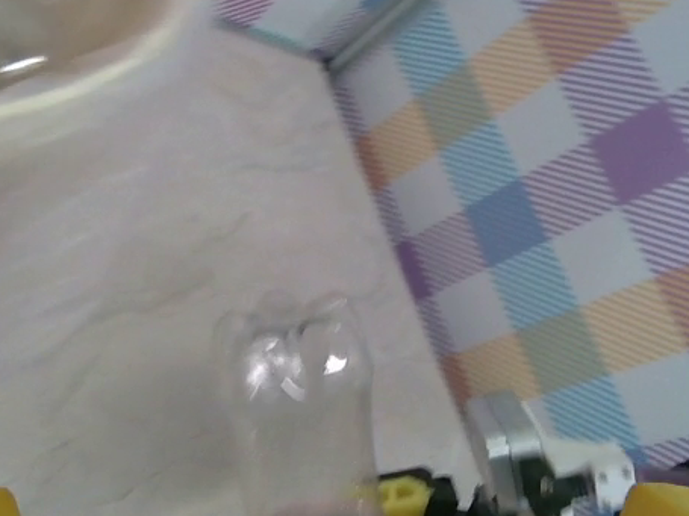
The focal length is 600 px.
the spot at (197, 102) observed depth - 61.9 cm
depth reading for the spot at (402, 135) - 86.7 cm
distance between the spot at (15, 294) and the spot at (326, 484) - 27.1 cm
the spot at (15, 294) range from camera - 38.9 cm
